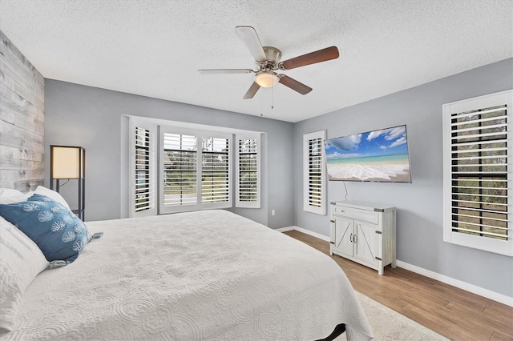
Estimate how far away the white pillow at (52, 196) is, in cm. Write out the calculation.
Edges: (34, 192), (70, 209)
True size ≈ 35.0 cm
Size in pixels = √((70 - 34)² + (209 - 192)²) = 40 px
Focal length ≈ 210 px
Depth = focal length × true size / size in pixels = 210 × 35.0 / 40 = 183.8 cm
